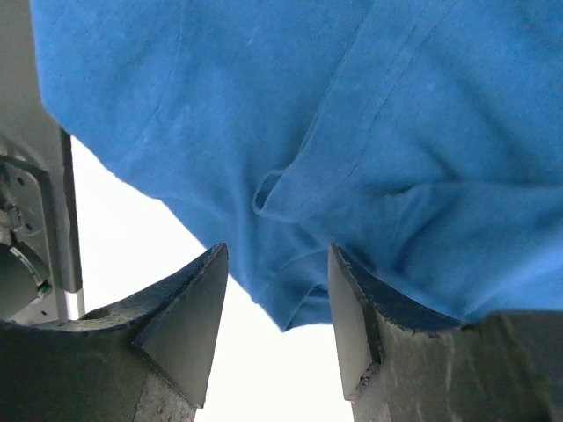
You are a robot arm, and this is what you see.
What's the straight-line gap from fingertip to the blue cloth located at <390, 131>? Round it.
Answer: The blue cloth is 3 in away.
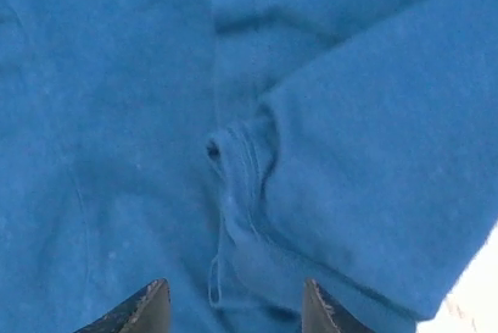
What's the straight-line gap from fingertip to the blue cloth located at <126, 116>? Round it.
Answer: The blue cloth located at <126, 116> is 4 in away.
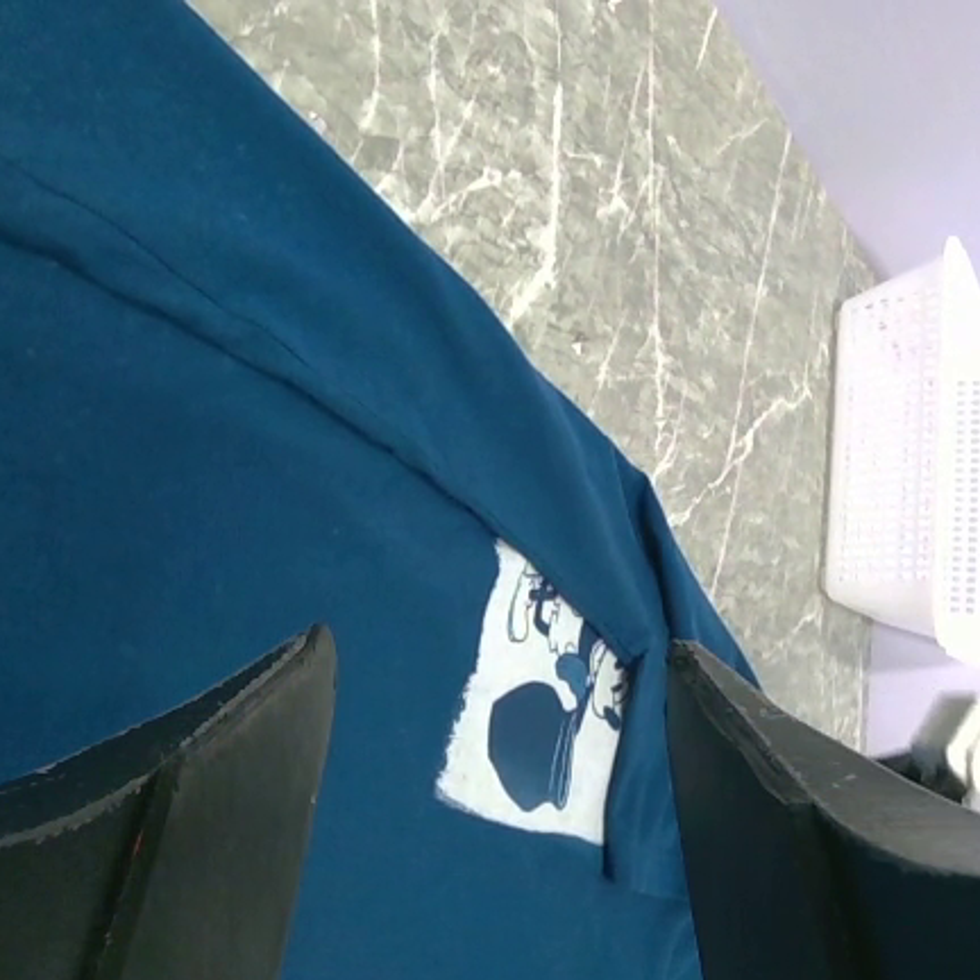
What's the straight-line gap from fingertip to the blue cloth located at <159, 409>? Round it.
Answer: The blue cloth is 6 in away.
